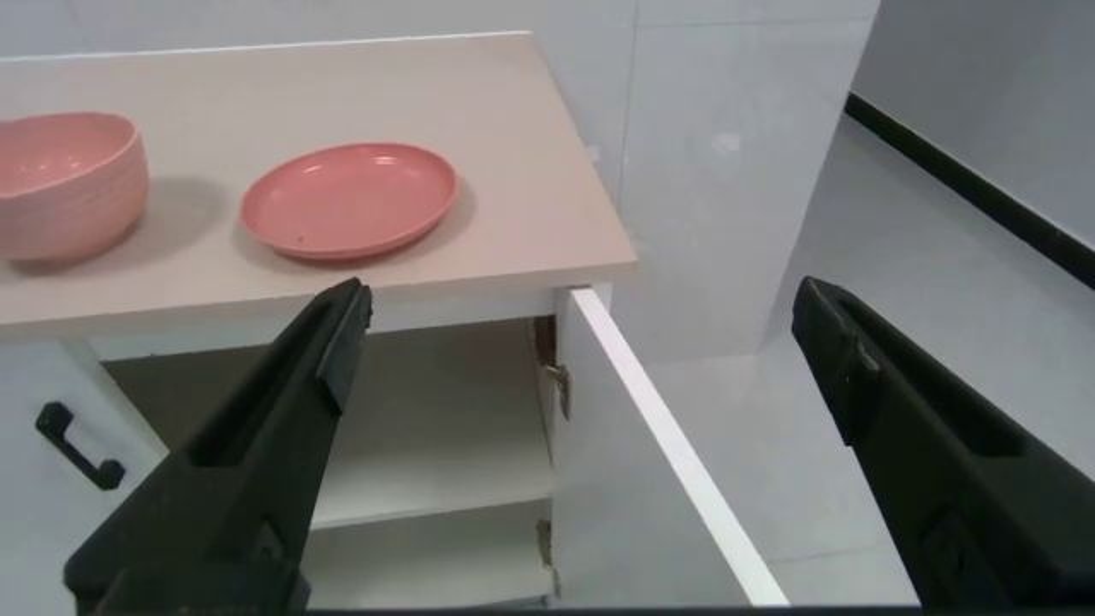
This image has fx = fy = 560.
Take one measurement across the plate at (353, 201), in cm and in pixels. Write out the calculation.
Real size ≈ 16.7 cm
Opposite edges: (240, 216), (457, 189)
Size in the image = sqrt((457 - 240)^2 + (216 - 189)^2) = 219 px
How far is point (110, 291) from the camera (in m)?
0.39
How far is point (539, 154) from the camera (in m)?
0.53
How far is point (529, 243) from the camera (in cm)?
42.6
